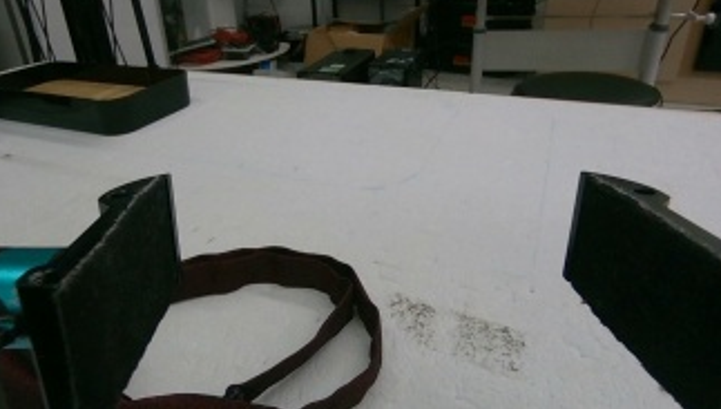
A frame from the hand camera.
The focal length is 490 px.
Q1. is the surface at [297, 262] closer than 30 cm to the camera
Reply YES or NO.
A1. YES

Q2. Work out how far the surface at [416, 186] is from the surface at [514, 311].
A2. Around 10.7 cm, point to point.

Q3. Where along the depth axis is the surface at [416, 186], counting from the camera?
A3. The camera is 28.3 cm from the surface at [416, 186].

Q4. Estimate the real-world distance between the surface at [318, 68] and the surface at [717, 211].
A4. I get 157.8 cm.

